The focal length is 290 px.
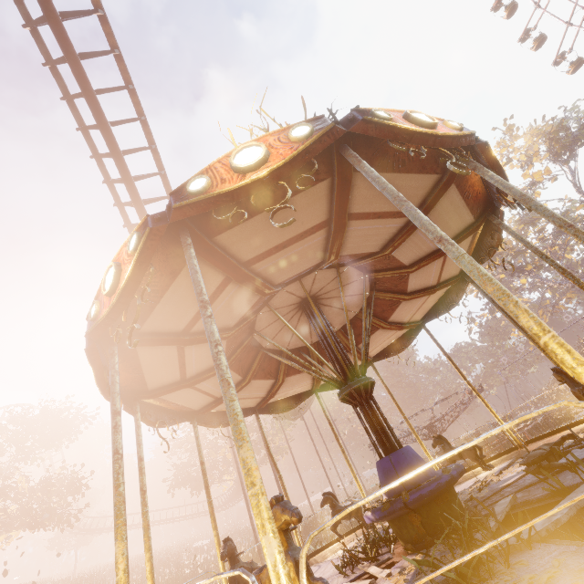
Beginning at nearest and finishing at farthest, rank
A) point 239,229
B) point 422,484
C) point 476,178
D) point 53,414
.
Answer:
point 239,229
point 422,484
point 476,178
point 53,414

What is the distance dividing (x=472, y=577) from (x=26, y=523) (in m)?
32.8

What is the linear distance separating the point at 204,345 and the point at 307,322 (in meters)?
2.75

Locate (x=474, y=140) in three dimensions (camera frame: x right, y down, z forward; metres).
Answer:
(2.33, -1.94, 3.72)

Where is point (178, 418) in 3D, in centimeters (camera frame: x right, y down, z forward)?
(-255, 283, 654)

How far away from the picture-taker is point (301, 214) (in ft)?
11.5

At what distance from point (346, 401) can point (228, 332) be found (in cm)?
237

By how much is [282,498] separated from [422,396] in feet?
279

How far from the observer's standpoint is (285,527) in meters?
2.27

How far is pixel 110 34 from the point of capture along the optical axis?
9.03m

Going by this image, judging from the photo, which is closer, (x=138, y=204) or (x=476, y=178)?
(x=476, y=178)

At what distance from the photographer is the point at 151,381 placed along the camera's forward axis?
196 inches

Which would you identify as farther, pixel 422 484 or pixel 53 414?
pixel 53 414

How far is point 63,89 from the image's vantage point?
9.66 meters

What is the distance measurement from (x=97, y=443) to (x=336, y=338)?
95000 millimetres

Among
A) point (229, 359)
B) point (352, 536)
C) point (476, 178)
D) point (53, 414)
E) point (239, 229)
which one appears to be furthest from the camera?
point (53, 414)

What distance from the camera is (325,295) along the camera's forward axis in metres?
6.39

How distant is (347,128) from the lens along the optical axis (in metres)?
2.96

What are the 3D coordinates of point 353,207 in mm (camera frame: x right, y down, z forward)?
(791, -1084, 3750)

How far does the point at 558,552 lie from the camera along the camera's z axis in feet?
6.44

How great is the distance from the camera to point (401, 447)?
4535mm

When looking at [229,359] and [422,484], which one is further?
[229,359]

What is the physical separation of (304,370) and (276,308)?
51.9 inches
